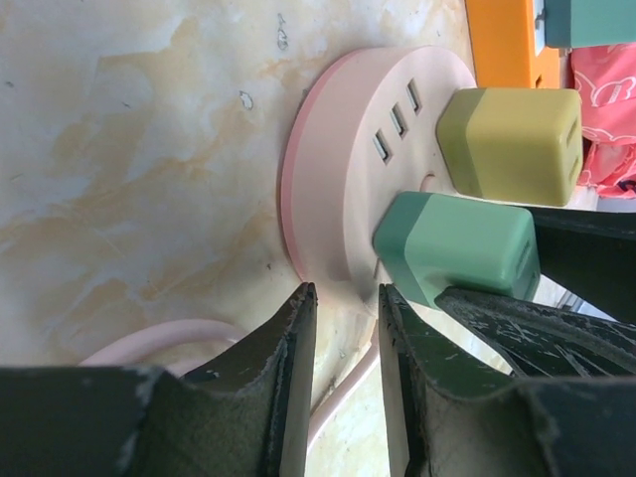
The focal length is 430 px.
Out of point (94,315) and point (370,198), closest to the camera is point (94,315).
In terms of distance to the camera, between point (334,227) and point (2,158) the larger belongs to point (334,227).
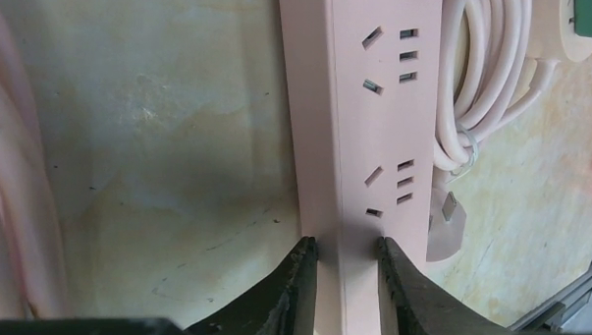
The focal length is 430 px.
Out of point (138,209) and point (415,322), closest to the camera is point (415,322).
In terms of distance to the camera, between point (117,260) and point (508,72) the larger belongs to point (508,72).
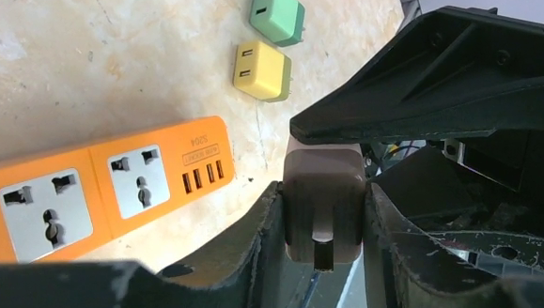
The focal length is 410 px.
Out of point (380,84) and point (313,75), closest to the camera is point (380,84).
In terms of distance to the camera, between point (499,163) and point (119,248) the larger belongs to point (119,248).
